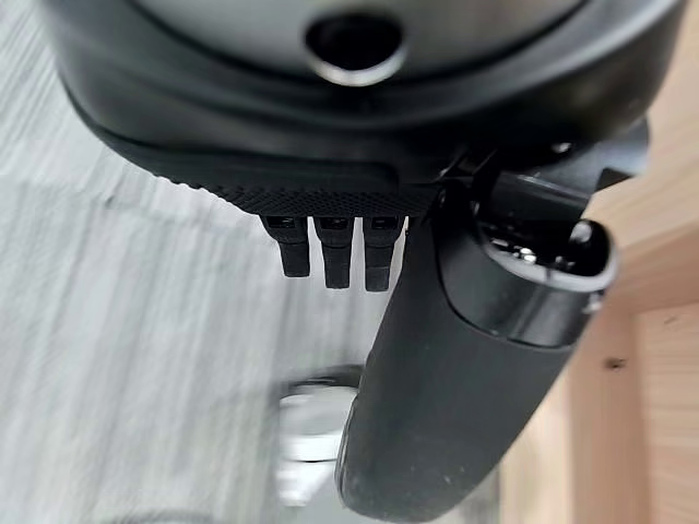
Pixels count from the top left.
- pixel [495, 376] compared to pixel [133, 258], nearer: Pixel [495, 376]
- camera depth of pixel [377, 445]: 83 mm
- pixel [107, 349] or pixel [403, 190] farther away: Pixel [107, 349]
